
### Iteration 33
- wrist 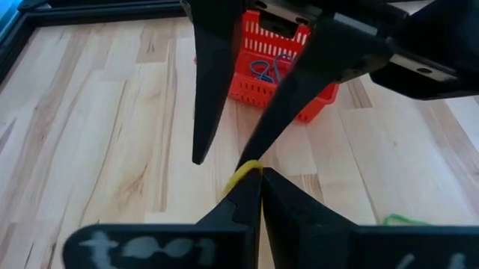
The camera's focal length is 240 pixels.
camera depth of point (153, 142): 278 mm.
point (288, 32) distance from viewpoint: 130 mm.
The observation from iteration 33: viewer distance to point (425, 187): 240 mm.

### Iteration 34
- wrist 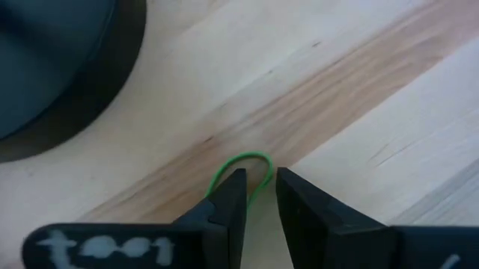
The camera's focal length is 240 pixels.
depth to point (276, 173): 109 mm.

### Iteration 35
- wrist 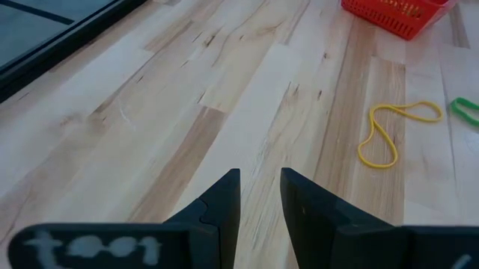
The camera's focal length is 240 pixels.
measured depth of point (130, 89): 274 mm.
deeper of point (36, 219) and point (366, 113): Point (366, 113).
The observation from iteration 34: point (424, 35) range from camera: 114 mm.
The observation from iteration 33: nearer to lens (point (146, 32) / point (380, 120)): Point (380, 120).
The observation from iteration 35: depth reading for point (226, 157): 226 mm.
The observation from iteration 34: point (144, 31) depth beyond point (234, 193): 45 mm.
